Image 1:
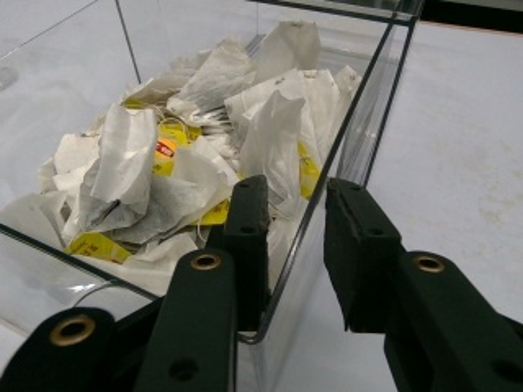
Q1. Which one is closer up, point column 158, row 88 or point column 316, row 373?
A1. It looks like point column 316, row 373 is nearer.

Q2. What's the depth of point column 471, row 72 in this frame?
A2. Estimated at 0.328 m.

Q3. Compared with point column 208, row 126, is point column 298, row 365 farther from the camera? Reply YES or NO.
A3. NO

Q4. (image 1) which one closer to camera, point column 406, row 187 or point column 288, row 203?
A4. Point column 288, row 203 is closer.

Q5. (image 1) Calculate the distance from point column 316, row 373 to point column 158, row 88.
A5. Approximately 0.168 m.

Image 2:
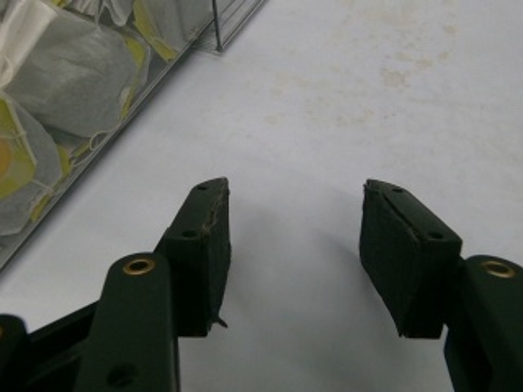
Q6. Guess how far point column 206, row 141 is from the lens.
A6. 0.139 m or so.

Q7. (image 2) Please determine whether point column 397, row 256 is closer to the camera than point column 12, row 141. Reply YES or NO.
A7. YES

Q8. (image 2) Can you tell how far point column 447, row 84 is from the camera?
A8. That's 0.155 m.

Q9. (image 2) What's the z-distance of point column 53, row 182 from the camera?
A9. It's 0.113 m away.

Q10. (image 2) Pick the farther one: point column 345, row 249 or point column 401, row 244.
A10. Point column 345, row 249 is further.

